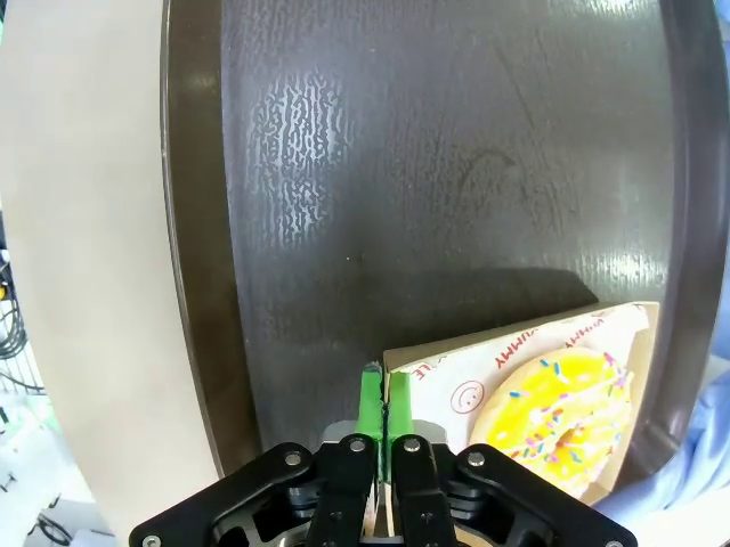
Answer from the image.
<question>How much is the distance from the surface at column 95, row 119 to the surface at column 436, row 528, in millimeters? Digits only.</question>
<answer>428</answer>
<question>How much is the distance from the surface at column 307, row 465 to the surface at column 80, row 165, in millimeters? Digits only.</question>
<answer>393</answer>
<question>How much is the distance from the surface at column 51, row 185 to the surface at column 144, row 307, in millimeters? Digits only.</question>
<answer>167</answer>
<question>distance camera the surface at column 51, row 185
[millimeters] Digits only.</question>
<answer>330</answer>
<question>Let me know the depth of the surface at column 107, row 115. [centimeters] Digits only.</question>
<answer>32.2</answer>
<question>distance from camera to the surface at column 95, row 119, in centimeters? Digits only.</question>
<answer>32.1</answer>
